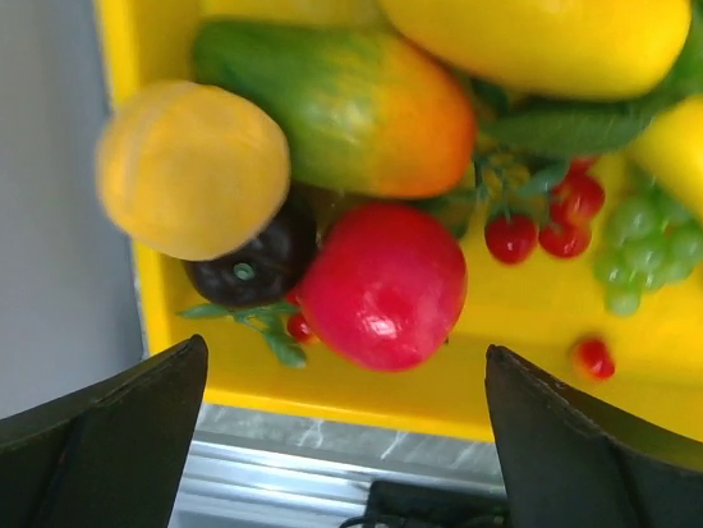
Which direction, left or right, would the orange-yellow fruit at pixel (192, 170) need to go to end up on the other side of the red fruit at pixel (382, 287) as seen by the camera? Right
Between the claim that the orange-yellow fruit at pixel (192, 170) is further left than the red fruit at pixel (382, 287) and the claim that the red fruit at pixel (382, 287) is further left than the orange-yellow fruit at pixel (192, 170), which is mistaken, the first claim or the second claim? The second claim
